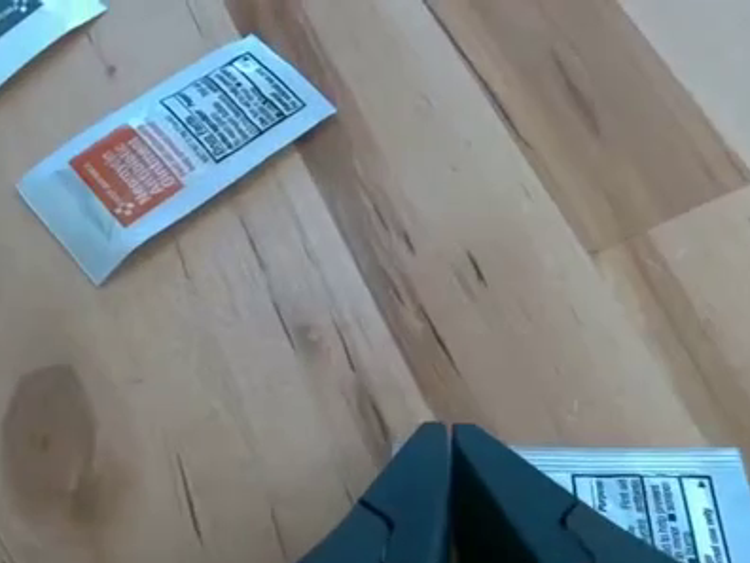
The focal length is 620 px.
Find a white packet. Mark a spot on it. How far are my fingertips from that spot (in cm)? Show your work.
Where the fingertips would meet: at (449, 448), depth ≈ 10.9 cm
White packet: at (165, 152), depth ≈ 10.3 cm
Ahead = object depth − fingertip depth = 10.3 − 10.9 = -0.6 cm
Right of the fingertips ≈ -4.8 cm
Down from the fingertips ≈ -5.0 cm
Total distance = √(ahead² + right² + down²) = √((-0.6)² + (-4.8)² + (-5.0)²) = 7.0 cm
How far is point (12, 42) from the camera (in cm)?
10.6
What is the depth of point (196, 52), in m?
0.109
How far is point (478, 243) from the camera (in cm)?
10.4
